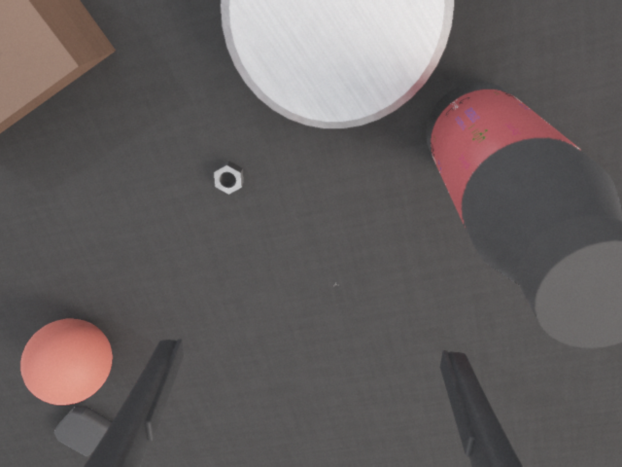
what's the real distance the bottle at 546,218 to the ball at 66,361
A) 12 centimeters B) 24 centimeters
B)

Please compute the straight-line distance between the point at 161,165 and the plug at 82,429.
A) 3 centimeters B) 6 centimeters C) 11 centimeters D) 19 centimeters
D)

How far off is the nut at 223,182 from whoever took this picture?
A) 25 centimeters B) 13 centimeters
A)

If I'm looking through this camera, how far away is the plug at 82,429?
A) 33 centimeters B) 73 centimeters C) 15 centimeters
A)

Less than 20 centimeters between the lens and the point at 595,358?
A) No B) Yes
A)

